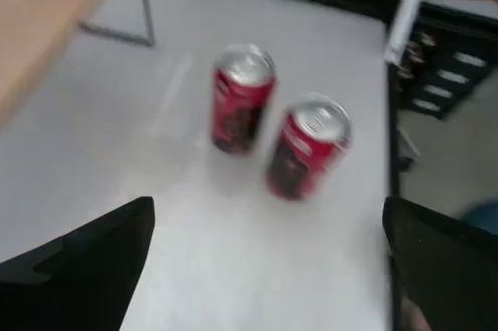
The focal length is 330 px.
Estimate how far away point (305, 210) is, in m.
0.375
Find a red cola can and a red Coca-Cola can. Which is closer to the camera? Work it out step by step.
Red cola can: at (245, 68), depth: about 31.2 cm
Red Coca-Cola can: at (315, 136), depth: about 28.3 cm
Compare the depths: 28.3 < 31.2
Closer to the camera: red Coca-Cola can
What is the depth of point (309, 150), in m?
0.289
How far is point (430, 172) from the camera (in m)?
1.349
